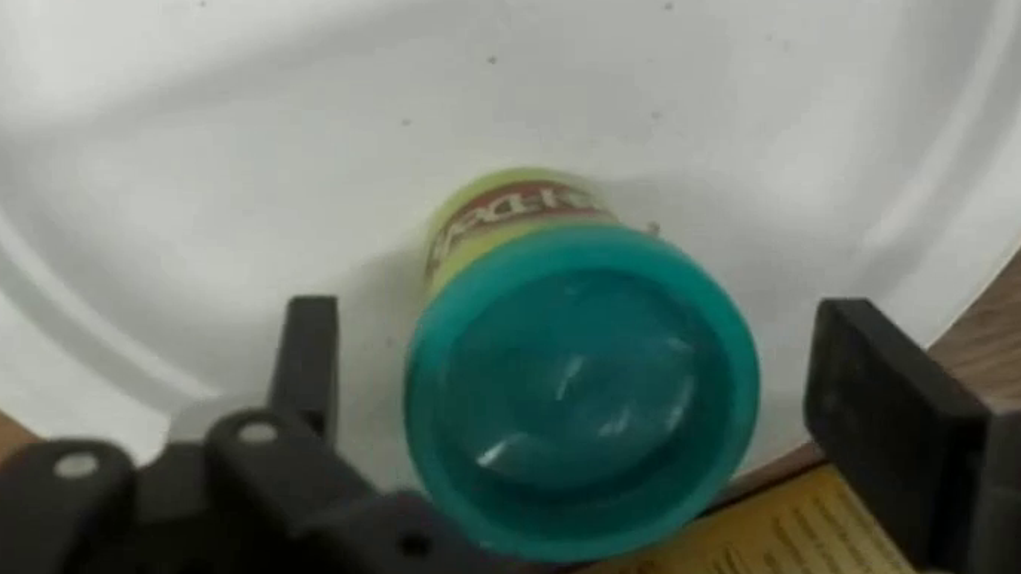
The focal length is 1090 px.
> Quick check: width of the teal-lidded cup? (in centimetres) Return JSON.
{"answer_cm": 4.9}
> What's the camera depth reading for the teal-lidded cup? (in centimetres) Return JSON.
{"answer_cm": 15.3}
